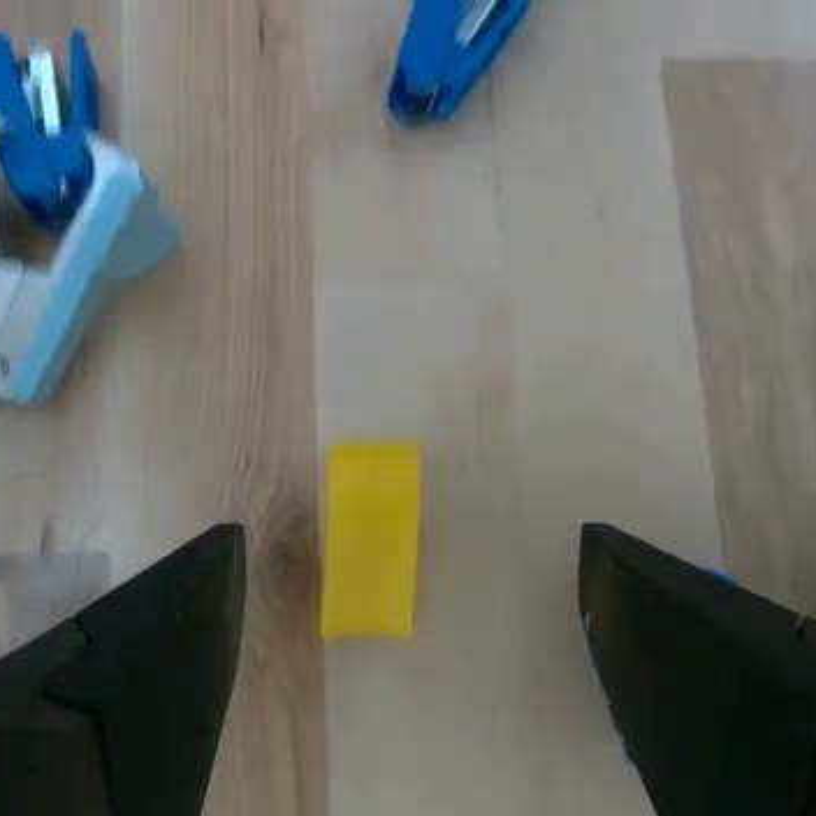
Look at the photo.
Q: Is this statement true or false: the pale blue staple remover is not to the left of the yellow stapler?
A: False.
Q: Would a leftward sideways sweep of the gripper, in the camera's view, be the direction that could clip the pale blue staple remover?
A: Yes.
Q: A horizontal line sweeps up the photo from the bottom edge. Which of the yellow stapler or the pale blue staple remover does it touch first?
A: The yellow stapler.
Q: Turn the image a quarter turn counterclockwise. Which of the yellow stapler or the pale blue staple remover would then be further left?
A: The pale blue staple remover.
